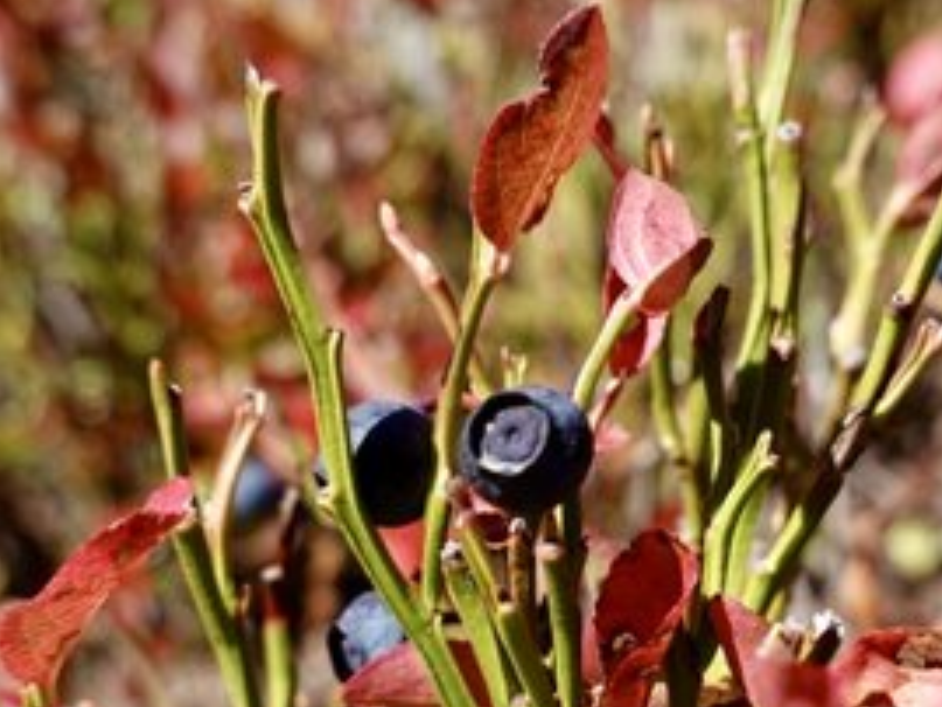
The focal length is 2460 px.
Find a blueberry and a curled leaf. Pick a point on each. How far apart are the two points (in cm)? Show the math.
Blueberry: at (527, 449), depth ≈ 13.6 cm
Curled leaf: at (541, 131), depth ≈ 14.0 cm
Offset across the image ≈ 1.8 cm
Depth offset = 14.0 - 13.6 = 0.4 cm
Total distance = √(offset across the image² + depth offset²) = √(1.8² + 0.4²) = 1.8 cm
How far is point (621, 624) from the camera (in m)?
0.15
